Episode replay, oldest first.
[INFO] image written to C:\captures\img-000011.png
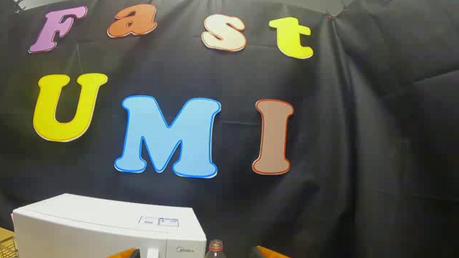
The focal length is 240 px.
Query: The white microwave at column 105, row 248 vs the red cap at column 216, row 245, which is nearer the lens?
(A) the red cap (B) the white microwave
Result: B
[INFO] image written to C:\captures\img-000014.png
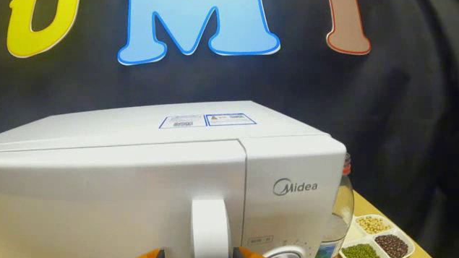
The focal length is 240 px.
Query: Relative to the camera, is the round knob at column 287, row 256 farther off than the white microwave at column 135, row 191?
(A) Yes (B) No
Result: A
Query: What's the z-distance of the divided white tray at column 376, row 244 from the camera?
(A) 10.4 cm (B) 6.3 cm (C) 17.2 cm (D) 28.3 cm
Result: D
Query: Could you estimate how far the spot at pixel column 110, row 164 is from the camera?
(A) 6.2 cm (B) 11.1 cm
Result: B
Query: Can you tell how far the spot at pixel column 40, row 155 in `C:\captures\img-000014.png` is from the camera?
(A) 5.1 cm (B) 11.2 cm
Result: B
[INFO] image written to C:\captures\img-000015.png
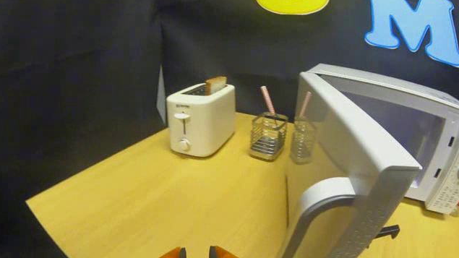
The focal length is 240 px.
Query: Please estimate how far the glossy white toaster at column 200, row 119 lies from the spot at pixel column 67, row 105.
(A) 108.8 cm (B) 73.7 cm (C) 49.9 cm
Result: C
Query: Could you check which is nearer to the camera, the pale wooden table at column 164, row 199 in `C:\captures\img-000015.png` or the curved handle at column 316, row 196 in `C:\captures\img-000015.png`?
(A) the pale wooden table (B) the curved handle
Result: B
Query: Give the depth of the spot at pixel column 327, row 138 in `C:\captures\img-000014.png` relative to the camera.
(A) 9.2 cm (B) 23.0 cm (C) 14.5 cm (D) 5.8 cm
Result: C
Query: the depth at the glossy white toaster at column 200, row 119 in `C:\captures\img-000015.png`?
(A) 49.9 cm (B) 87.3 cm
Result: A
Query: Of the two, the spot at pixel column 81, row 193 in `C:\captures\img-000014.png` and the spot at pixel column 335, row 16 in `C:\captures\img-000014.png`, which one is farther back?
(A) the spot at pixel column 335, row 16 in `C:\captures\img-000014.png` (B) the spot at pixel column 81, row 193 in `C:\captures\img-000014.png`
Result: A
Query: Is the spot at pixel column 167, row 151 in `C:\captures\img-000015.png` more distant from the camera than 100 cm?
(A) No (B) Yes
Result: A
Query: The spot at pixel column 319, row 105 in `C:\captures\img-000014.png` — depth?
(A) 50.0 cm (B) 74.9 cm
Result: A
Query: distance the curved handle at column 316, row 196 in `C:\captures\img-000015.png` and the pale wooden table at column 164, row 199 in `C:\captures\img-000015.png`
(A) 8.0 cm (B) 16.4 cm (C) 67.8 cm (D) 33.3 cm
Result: D
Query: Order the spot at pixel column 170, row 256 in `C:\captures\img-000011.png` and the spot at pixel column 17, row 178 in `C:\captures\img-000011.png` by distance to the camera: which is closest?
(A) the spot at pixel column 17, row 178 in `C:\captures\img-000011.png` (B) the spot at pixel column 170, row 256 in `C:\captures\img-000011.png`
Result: B
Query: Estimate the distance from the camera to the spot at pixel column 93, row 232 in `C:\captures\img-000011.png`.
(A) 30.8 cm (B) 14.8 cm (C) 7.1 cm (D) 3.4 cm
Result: A
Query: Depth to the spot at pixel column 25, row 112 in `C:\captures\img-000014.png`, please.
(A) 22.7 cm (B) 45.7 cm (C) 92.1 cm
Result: B
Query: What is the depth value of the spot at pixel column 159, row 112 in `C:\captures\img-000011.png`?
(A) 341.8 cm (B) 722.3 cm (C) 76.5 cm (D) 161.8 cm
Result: C
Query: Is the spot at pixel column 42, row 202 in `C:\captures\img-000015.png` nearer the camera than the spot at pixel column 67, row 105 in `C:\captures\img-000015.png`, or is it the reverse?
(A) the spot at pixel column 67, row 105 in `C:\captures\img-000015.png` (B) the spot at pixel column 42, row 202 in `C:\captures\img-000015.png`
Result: B
